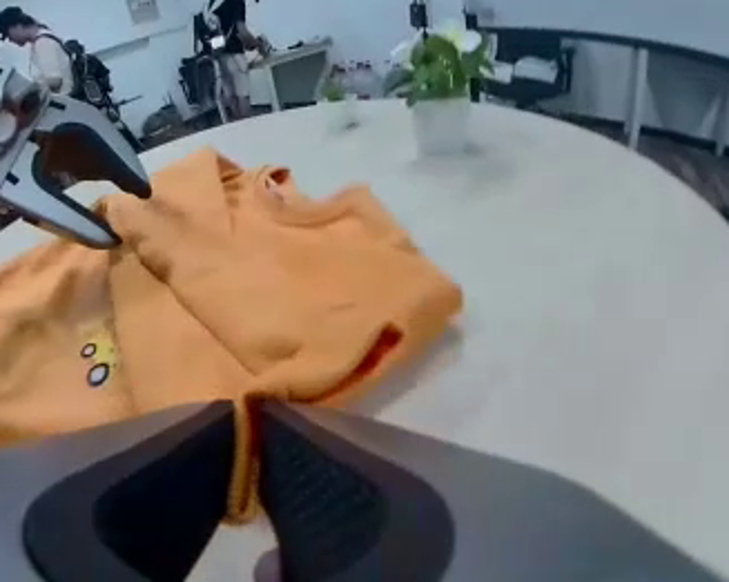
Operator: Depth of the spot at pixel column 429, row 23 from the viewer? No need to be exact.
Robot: 229 cm
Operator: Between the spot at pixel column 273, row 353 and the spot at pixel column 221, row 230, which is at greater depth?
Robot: the spot at pixel column 221, row 230
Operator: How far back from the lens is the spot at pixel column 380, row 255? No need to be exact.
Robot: 21 cm
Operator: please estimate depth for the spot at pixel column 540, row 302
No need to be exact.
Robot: 21 cm
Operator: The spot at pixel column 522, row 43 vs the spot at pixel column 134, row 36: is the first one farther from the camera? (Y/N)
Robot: N
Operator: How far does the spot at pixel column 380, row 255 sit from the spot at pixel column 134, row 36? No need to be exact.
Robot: 513 cm
